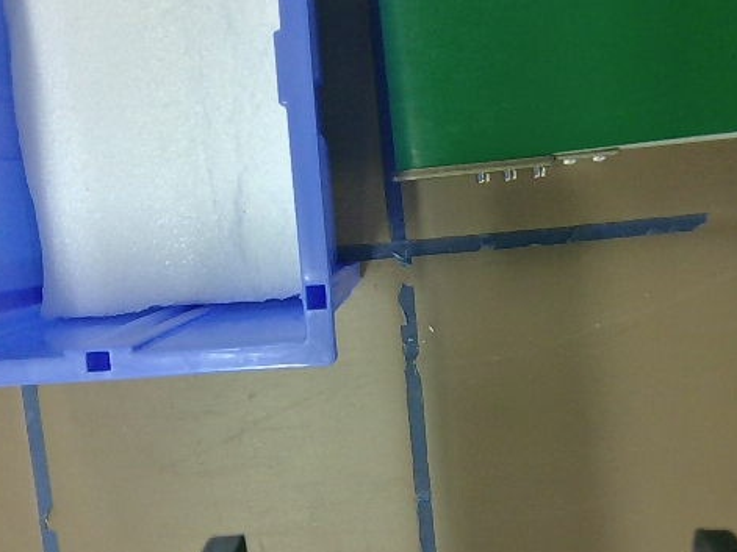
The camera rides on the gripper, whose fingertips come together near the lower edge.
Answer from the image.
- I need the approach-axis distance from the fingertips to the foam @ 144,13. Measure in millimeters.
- about 257 millimeters
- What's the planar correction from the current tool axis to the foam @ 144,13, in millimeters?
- left 158 millimeters, up 181 millimeters
